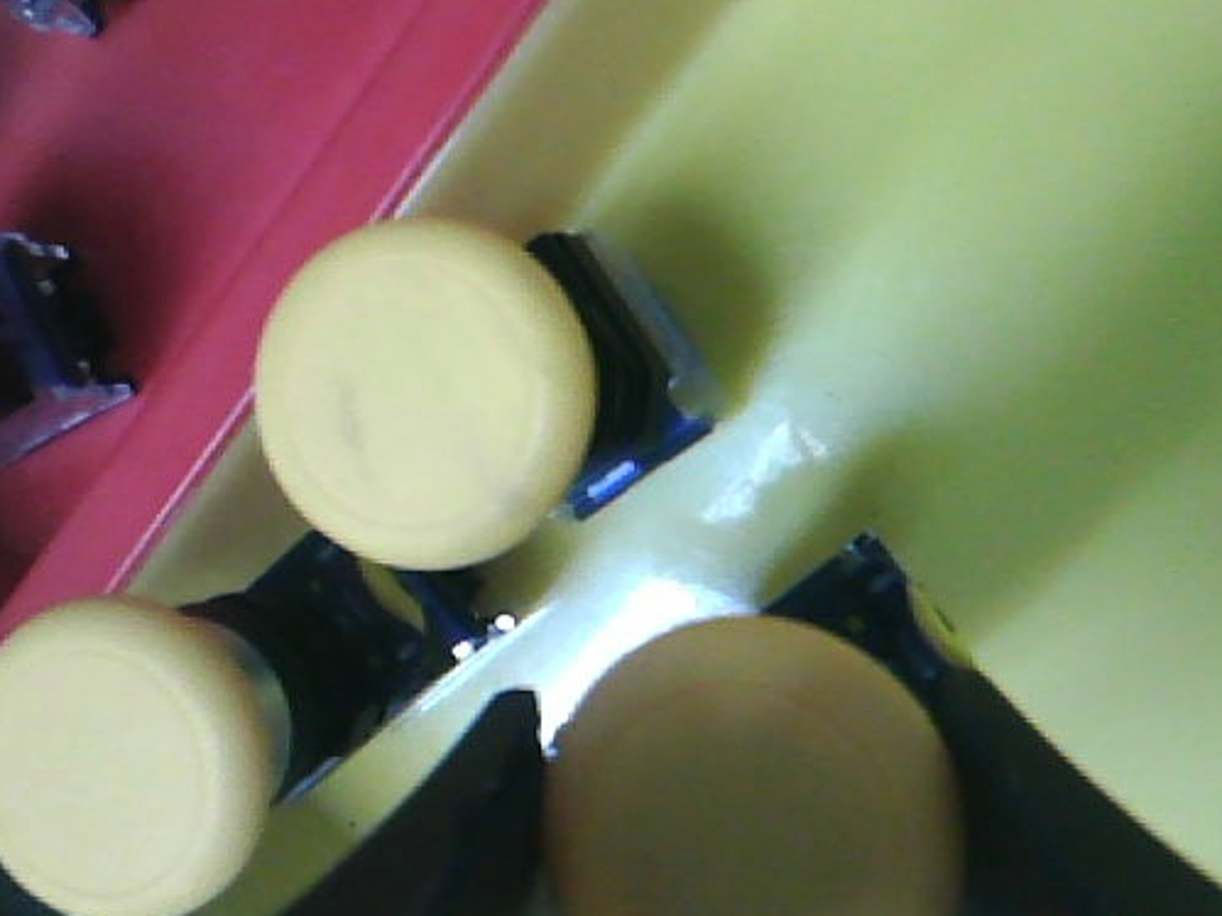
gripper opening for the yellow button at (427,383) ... 3.7 cm.
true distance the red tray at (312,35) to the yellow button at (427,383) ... 10.6 cm.
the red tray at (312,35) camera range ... 20.5 cm.
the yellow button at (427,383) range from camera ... 12.9 cm.
